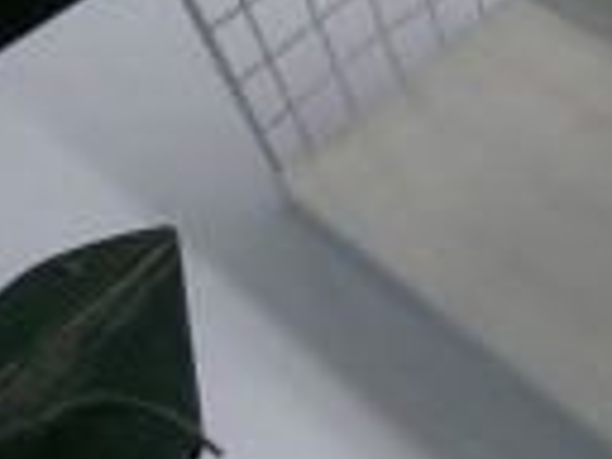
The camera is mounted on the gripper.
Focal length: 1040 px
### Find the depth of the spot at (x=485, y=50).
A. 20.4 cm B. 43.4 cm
B

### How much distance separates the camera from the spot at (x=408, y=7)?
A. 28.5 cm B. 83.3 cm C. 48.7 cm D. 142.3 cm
C

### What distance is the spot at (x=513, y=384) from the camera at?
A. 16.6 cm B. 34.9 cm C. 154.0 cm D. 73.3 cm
B

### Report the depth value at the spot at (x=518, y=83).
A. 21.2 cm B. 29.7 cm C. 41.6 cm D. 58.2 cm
C

